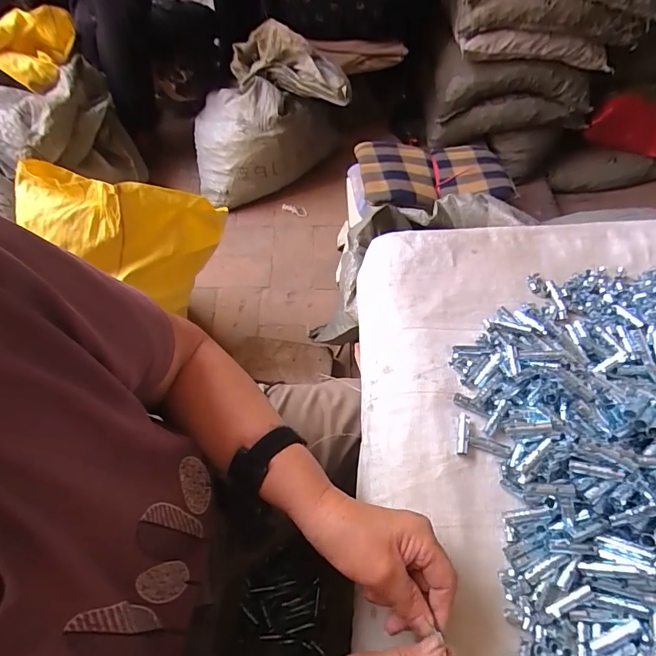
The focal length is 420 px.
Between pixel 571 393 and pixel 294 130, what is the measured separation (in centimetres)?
93.1

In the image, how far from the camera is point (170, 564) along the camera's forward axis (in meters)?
0.340

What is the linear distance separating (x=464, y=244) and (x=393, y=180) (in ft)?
1.265

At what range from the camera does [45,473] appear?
0.760 ft

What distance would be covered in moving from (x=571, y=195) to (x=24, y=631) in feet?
5.816

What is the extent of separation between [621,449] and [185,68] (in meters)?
1.147

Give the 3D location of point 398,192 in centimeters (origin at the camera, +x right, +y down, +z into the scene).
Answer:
(14.4, -27.8, 85.6)

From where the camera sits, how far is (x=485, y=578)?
0.371 meters

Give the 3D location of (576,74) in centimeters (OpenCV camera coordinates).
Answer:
(74.0, -75.2, 123.8)

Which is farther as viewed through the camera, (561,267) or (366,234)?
(366,234)

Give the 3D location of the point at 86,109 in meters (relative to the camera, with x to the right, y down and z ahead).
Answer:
(-0.563, -0.510, 0.970)

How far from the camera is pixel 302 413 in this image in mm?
557

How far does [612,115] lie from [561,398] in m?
1.423

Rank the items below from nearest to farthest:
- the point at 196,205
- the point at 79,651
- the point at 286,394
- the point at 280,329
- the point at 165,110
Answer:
1. the point at 79,651
2. the point at 286,394
3. the point at 196,205
4. the point at 280,329
5. the point at 165,110

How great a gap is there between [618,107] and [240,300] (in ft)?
4.468

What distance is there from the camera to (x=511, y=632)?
0.353 metres

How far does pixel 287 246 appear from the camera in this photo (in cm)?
114.7

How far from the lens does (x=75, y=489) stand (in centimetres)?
24.7

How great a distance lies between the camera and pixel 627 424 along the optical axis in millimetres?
381

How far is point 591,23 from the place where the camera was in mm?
1103

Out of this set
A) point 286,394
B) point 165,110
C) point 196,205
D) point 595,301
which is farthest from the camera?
point 165,110

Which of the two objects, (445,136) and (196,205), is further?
(445,136)

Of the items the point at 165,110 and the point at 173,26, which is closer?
the point at 173,26
